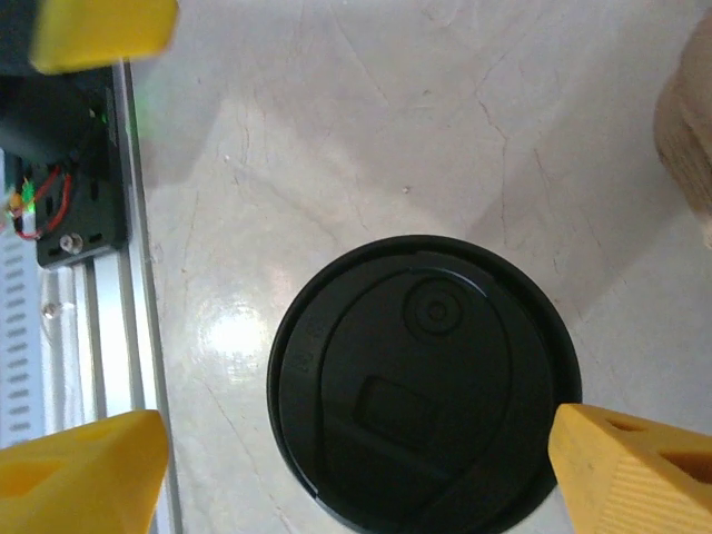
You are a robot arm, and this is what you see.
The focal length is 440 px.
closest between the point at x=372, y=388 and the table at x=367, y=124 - The point at x=372, y=388
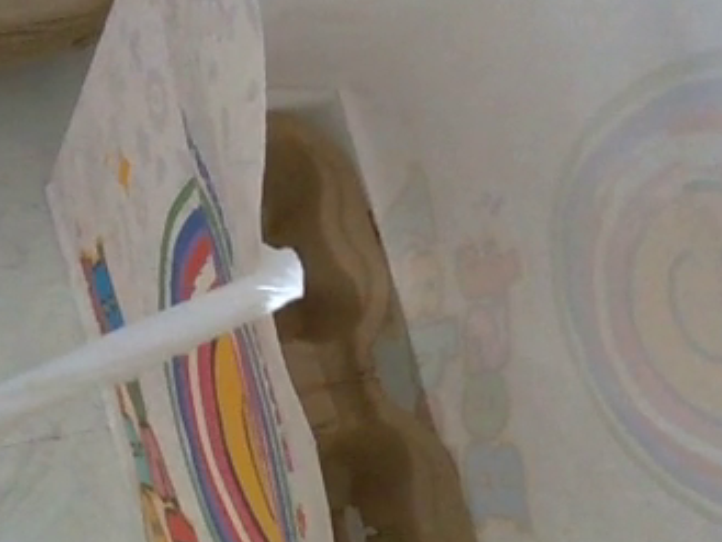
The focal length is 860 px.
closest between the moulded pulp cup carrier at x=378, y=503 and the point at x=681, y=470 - The point at x=681, y=470
